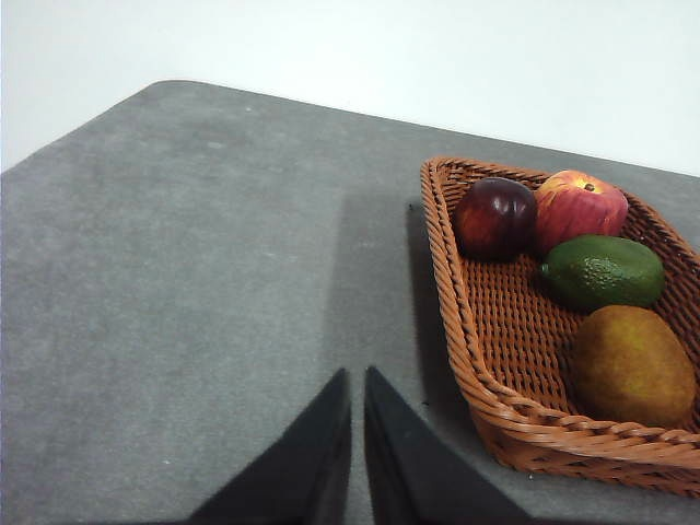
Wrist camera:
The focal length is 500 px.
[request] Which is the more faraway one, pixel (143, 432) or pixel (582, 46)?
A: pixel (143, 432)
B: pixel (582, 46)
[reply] B
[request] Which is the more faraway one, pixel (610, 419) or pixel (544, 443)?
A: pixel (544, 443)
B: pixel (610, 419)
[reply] B
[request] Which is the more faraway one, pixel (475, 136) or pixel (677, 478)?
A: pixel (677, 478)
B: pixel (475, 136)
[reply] B
